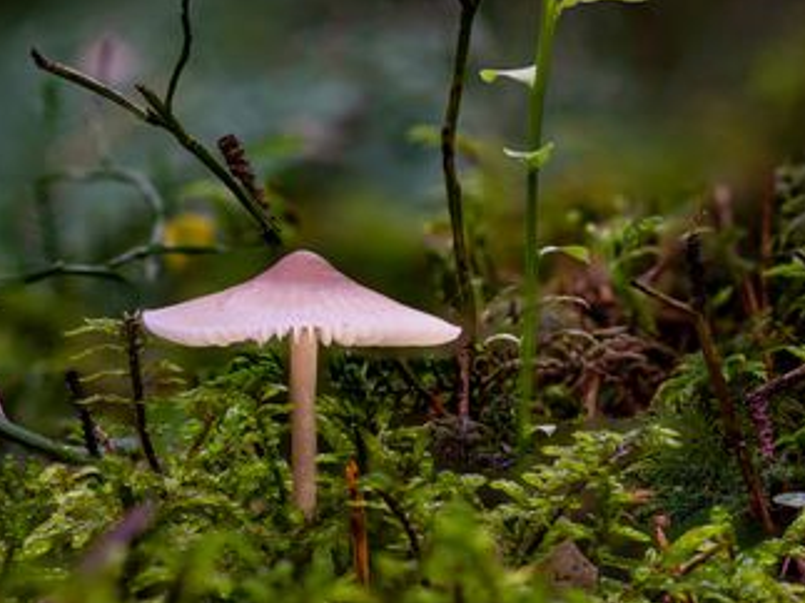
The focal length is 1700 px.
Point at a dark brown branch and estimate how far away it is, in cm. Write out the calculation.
Location: (721, 389)
Endpoints: (686, 237), (771, 534)
Apparent span = √((771 − 686)² + (534 − 237)²) = 309 px
Physical span ≈ 3.0 cm
Distance from the camera = focal length × physical span ÷ apparent span = 1700 × 3.0 ÷ 309 = 16.5 cm
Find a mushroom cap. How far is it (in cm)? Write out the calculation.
Location: (297, 312)
Endpoints: (143, 312), (459, 327)
Apparent span = √((459 − 143)² + (327 − 312)²) = 316 px
Physical span ≈ 3.0 cm
Distance from the camera = focal length × physical span ÷ apparent span = 1700 × 3.0 ÷ 316 = 16.1 cm
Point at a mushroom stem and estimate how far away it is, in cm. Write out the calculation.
Location: (302, 417)
Endpoints: (302, 330), (307, 519)
Apparent span = √((307 − 302)² + (519 − 330)²) = 189 px
Physical span ≈ 1.8 cm
Distance from the camera = focal length × physical span ÷ apparent span = 1700 × 1.8 ÷ 189 = 16.2 cm
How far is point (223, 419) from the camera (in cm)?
16.7
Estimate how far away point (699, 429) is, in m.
0.180
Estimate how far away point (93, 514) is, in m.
0.155
